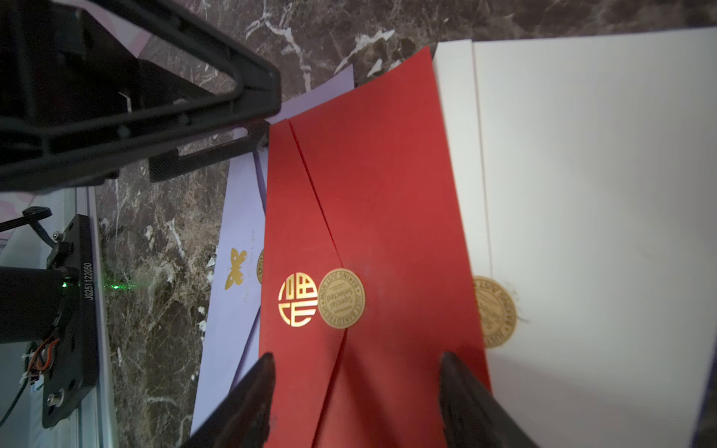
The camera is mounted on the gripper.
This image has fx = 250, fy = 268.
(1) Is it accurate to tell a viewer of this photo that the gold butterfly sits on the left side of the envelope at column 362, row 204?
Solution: yes
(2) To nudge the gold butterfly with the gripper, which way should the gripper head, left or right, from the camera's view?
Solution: left
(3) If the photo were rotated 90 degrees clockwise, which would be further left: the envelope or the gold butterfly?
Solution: the gold butterfly
